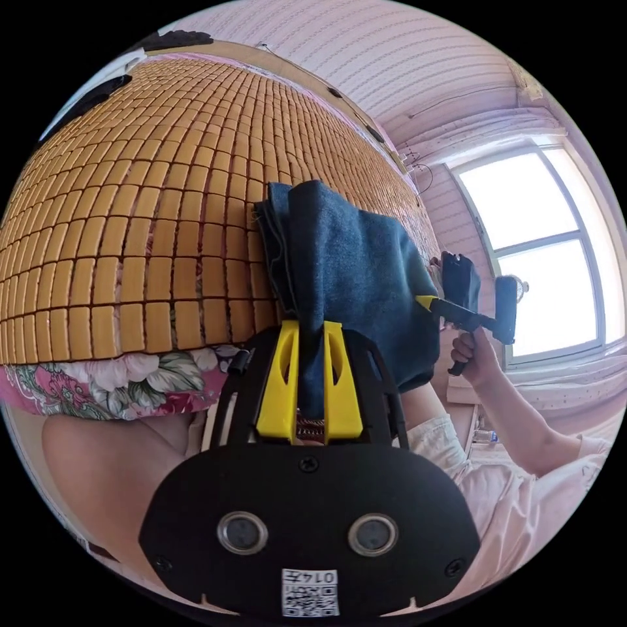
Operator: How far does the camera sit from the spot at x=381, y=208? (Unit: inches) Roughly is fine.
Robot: 17 inches.
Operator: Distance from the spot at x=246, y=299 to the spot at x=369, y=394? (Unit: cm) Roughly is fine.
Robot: 14 centimetres.
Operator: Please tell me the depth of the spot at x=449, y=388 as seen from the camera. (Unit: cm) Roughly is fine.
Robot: 130 centimetres.
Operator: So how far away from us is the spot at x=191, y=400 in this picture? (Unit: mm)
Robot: 136 millimetres.
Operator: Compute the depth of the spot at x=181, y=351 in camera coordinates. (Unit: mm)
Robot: 122 millimetres.
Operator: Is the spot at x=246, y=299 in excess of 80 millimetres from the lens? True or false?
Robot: True.
